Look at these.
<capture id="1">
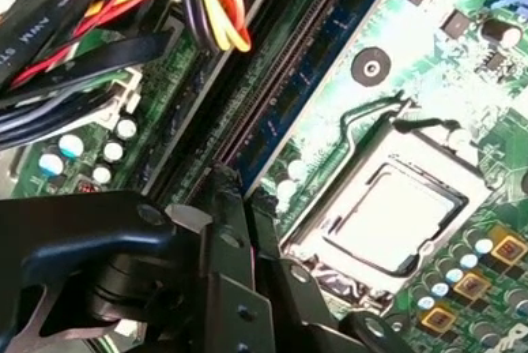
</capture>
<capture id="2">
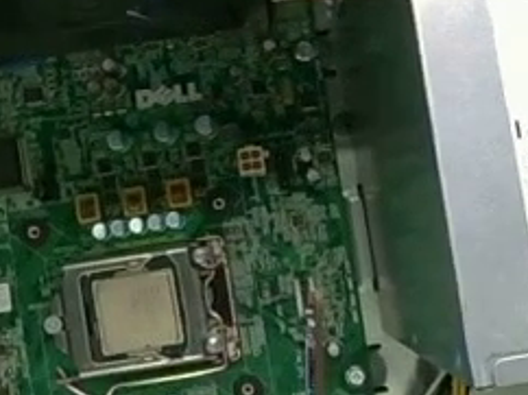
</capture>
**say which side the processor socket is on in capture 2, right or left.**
left

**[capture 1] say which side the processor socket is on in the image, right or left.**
right

